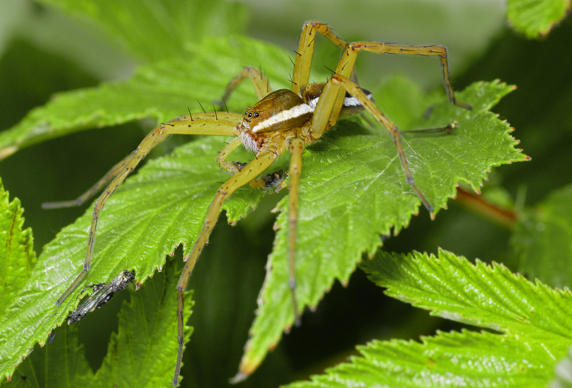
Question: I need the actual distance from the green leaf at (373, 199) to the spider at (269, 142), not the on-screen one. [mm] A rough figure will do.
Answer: 19

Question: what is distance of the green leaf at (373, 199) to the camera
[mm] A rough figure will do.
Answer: 50

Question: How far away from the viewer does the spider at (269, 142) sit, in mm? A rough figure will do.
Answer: 65

